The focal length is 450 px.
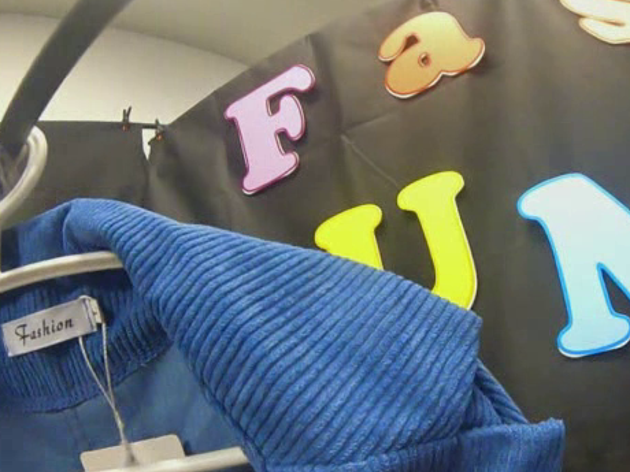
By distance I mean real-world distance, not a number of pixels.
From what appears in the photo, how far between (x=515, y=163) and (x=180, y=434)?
0.720 m

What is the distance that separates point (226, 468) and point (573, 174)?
2.278 ft

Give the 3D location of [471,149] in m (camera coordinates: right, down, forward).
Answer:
(0.278, -0.192, 0.765)

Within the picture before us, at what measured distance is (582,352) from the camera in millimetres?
549

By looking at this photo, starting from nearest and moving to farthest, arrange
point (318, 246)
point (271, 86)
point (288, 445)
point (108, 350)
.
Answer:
point (288, 445), point (108, 350), point (318, 246), point (271, 86)

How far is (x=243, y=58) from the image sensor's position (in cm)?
292.1

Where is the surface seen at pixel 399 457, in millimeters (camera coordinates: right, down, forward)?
(21, 64, 97)

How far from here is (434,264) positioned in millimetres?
771

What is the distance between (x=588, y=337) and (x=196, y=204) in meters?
1.003

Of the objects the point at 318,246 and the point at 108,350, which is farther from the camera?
the point at 318,246

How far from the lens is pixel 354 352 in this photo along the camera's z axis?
116mm

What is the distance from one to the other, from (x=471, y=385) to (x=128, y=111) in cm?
163.7

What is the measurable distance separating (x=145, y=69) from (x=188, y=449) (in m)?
2.459

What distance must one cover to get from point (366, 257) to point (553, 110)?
483 millimetres

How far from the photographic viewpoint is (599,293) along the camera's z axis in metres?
0.554

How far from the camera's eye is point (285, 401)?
4.19 inches

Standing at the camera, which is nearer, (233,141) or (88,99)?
(233,141)

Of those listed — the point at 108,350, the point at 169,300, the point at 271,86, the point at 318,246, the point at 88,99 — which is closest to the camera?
the point at 169,300

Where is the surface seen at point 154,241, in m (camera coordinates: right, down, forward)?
(-0.052, 0.000, 0.137)

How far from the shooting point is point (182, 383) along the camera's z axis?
154 mm

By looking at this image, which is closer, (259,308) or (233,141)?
(259,308)

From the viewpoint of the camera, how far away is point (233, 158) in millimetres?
1166

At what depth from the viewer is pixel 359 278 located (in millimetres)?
135
